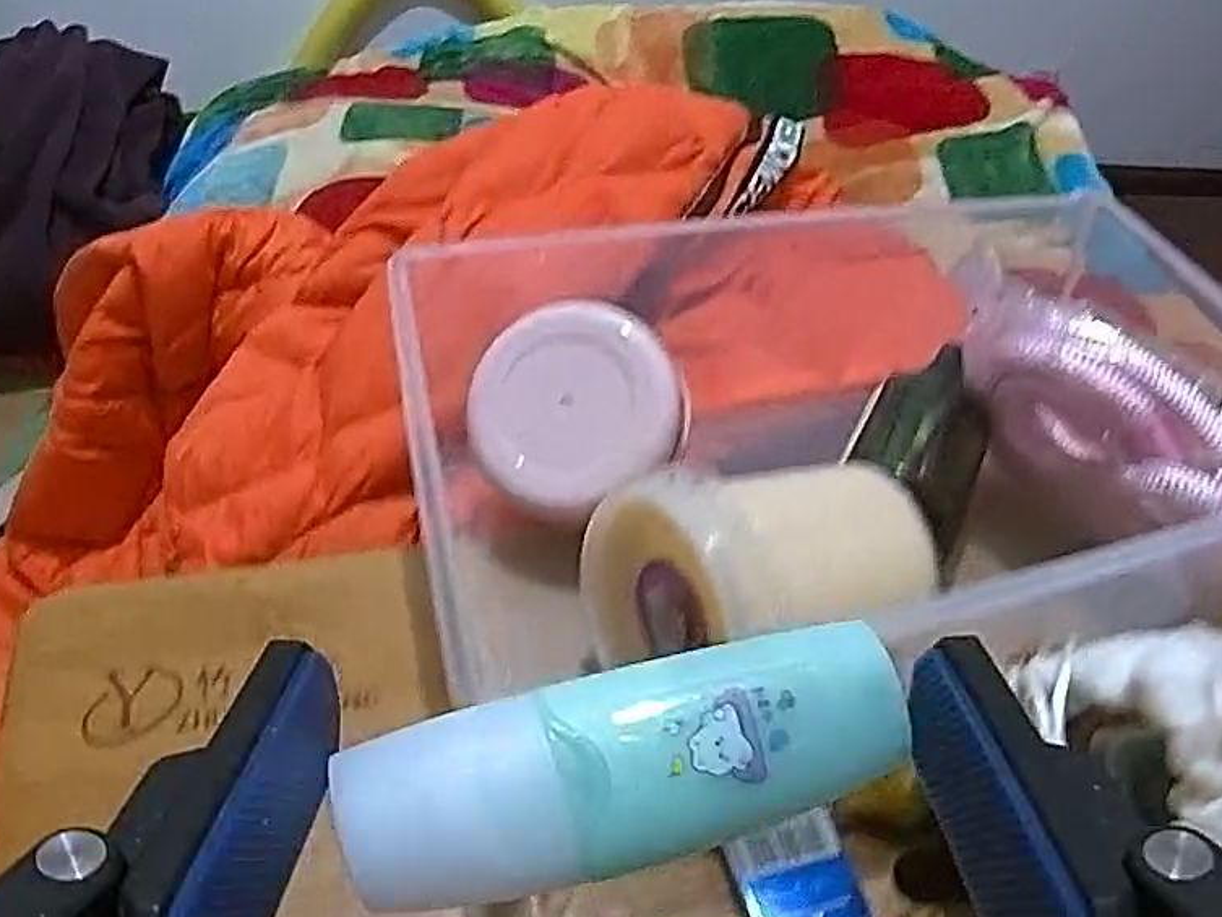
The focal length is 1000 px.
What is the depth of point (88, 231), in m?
0.788
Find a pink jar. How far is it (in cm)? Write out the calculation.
Location: (570, 396)
Endpoints: (480, 466), (664, 344)
Apparent size = √((664 - 480)² + (466 - 344)²) = 221 px
Physical size ≈ 6.1 cm
Distance = focal length · physical size / apparent size = 1000 · 6.1 / 221 = 27.6 cm
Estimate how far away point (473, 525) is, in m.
0.297
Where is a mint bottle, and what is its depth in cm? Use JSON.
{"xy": [628, 779], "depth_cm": 10.7}
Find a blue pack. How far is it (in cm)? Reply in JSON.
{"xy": [817, 916], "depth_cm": 19.7}
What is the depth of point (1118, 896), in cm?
6.7
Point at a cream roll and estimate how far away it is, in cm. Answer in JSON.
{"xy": [760, 560], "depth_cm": 20.2}
